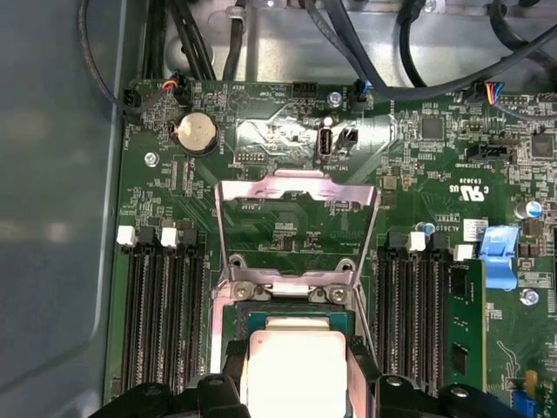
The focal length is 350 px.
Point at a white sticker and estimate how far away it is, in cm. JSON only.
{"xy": [474, 226], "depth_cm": 17.6}
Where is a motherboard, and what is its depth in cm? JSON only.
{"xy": [463, 171], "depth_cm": 17.8}
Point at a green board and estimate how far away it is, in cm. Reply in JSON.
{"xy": [409, 152], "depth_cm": 17.9}
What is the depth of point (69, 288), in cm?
14.3
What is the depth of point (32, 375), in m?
0.123
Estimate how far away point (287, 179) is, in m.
0.123
